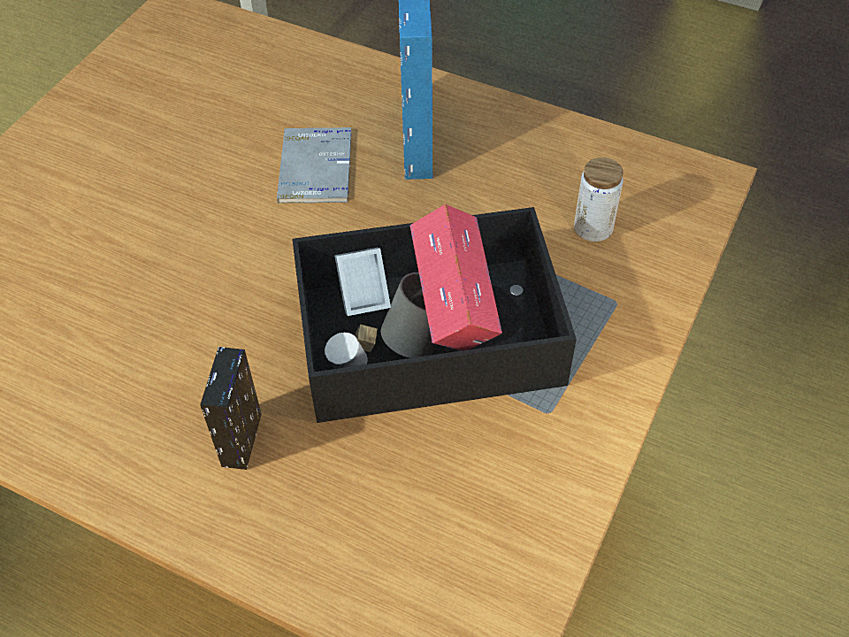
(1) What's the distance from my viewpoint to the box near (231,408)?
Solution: About 1.33 m
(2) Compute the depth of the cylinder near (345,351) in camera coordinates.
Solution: About 1.48 m
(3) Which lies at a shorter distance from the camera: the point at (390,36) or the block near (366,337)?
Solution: The block near (366,337)
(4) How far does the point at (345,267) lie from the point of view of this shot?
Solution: About 1.53 m
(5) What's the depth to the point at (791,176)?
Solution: About 2.64 m
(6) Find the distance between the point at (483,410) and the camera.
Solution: About 1.50 m
